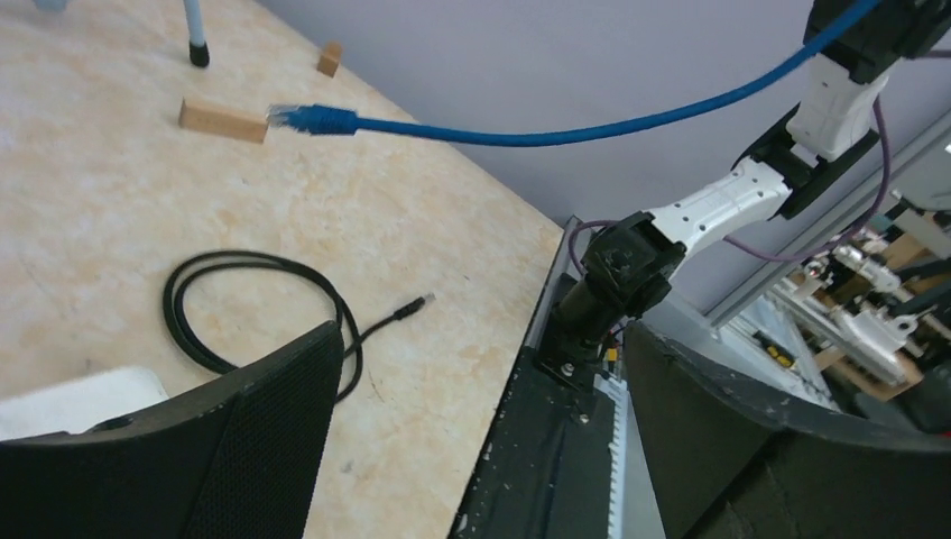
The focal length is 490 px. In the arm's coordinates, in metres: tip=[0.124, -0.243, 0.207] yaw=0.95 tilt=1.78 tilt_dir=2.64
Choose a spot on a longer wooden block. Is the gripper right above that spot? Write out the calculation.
Longer wooden block: pixel (209, 118)
Spot straight below the gripper: below the image
Error right in the image ≈ -0.204 m
Error up in the image ≈ 0.340 m
Image right, in the arm's axes = (cos(yaw), sin(yaw)) = (cos(0.95), sin(0.95)) = (0.582, 0.813)
Image up, in the arm's axes = (-sin(yaw), cos(yaw)) = (-0.813, 0.582)
Move = error right * image right + error up * image up = -0.204 * (0.582, 0.813) + 0.340 * (-0.813, 0.582) = (-0.395, 0.032) m
Target = tip + move = (0.124, -0.243) + (-0.395, 0.032) = (-0.271, -0.211) m
Distance to move = sqrt((-0.395)^2 + 0.032^2) = 0.396 m
Lined up (within 0.02 m)? 0.396 >= 0.02, so no
